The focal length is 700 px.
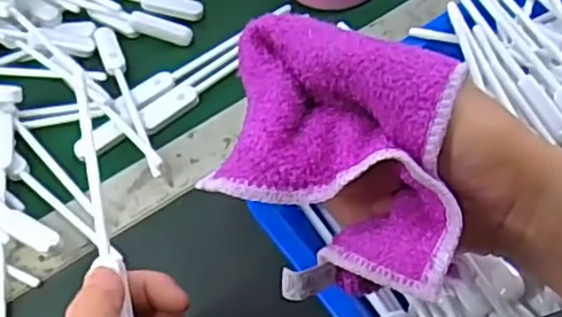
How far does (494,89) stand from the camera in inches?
15.09

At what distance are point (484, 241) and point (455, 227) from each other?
0.104 feet

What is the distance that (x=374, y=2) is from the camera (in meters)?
0.509

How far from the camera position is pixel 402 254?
0.862ft

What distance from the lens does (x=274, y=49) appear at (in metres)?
0.297

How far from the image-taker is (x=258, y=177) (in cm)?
27.5

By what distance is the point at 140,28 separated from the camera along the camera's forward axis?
0.516 metres

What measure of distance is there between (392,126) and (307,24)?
5.7 cm

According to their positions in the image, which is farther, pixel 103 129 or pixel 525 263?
pixel 103 129

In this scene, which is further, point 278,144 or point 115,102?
point 115,102

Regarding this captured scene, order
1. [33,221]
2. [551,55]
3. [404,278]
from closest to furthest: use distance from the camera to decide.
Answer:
[404,278] → [551,55] → [33,221]

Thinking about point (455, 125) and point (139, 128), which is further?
point (139, 128)

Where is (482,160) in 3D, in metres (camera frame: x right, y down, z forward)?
(0.078, 0.001, 0.265)

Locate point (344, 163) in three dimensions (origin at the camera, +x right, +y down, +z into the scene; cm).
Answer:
(2.5, 0.2, 27.3)

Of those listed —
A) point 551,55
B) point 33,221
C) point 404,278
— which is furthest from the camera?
point 33,221

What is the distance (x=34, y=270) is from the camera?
43.7 centimetres

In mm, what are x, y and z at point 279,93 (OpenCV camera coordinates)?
(0, -26, 283)

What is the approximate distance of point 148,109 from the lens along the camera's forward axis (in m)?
0.479

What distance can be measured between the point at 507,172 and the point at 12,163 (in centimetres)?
33.3

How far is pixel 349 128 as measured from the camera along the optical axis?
282mm

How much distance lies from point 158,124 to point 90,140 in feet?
0.150

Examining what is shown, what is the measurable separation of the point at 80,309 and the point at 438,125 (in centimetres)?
17.0

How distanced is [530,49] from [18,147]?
334 mm
